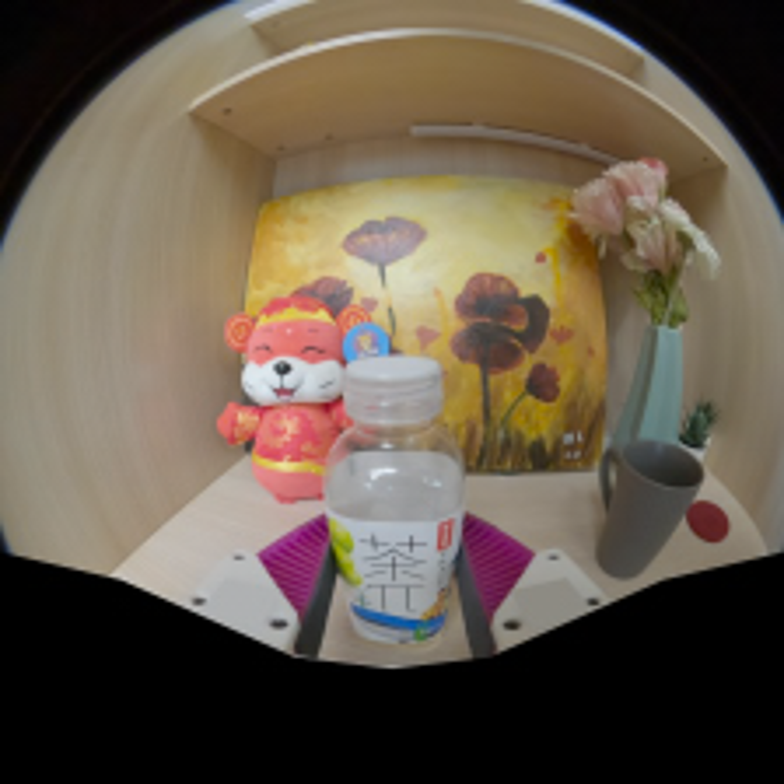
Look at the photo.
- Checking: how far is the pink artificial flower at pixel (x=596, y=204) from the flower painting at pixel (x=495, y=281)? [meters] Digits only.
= 0.165
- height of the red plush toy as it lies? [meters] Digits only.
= 0.211
